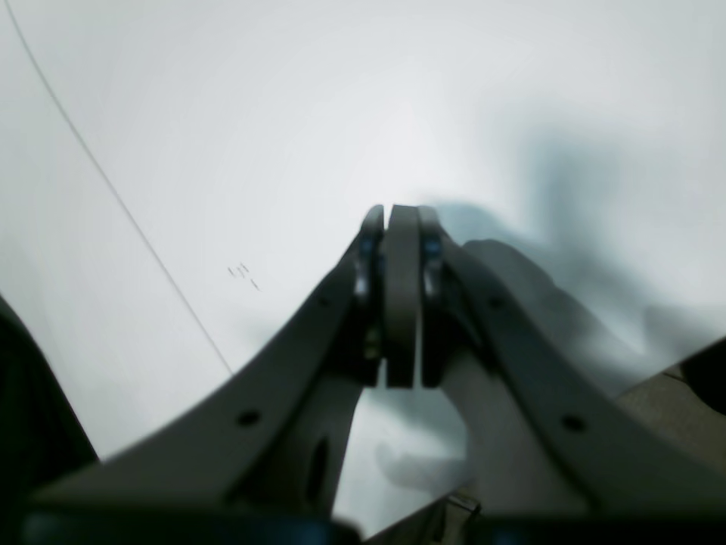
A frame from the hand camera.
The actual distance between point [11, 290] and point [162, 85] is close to 5.9 inches.
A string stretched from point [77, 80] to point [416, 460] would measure 9.3 inches.
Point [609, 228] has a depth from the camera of 4.8 inches.
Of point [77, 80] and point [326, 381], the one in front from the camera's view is point [326, 381].
